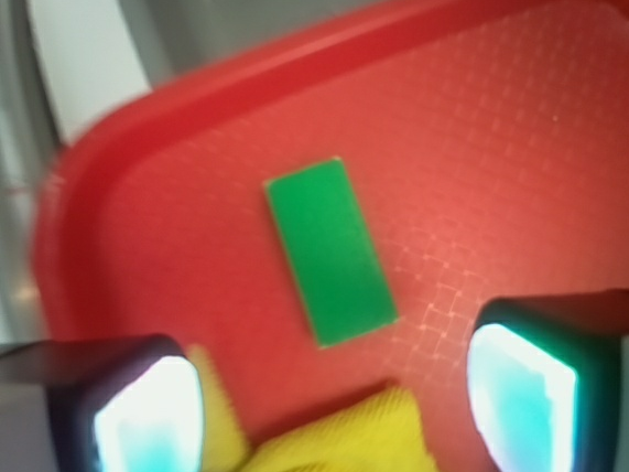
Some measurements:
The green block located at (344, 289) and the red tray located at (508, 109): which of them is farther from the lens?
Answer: The red tray
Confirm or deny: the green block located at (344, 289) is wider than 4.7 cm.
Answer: No
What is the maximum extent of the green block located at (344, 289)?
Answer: 5.9 cm
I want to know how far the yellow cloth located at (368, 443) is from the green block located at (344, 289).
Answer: 5.1 cm
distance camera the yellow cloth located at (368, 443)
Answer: 11.6 cm
